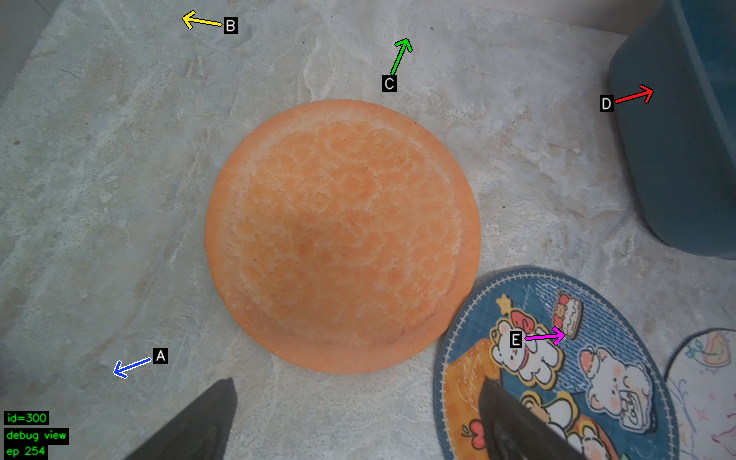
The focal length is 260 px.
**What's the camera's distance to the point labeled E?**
19.5 cm.

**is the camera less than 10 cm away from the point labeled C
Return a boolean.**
False

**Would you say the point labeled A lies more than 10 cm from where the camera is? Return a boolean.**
True

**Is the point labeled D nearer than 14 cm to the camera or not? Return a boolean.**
False

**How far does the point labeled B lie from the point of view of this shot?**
23.3 cm.

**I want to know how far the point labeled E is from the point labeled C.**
28.5 cm.

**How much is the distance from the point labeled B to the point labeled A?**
27.4 cm.

